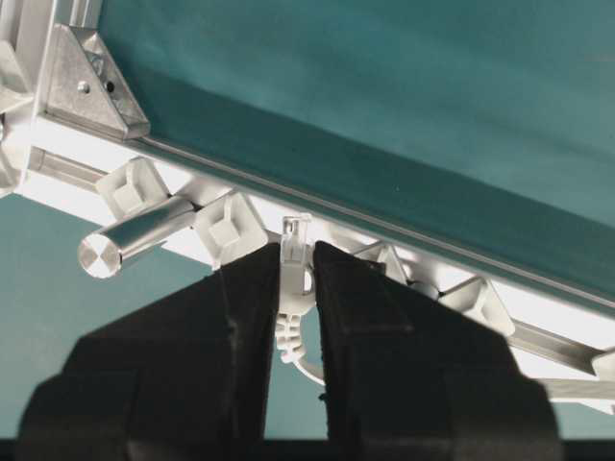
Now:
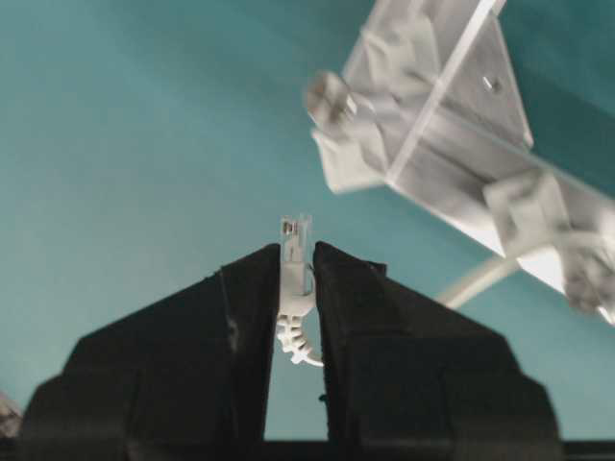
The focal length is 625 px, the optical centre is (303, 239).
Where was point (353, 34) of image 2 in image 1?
out of view
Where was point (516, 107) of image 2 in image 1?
[106, 103]
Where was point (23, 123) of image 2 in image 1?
out of view
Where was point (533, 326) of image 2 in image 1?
hidden
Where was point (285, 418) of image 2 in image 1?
hidden
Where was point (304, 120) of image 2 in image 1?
out of view
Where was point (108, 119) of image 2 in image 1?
out of view
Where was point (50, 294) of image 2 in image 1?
out of view
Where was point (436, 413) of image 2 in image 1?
on the gripper
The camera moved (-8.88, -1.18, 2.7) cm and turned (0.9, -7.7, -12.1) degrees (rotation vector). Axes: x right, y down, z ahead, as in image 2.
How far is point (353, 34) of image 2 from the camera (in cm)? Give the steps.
Match in image 1: out of view, so can't triangulate
Estimated depth ~ 22.4 cm
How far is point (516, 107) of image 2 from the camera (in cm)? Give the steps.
Match in image 1: (106, 103)
Lens distortion: small
With the camera's turn undone = (106, 103) rotated by (-0.9, 7.7, 12.1) degrees = (225, 89)
Parallax in x = 225 - 516 = -291 px
Pixels from centre = 225 - 303 = -78 px
Depth = (focal length * move right - pixels from centre * move ahead) / parallax = (625 * (-8.88) - (-78) * 2.7) / (-291) = (-5550 - (-210.6)) / (-291) = -5339.4 / (-291) = 18.3 cm
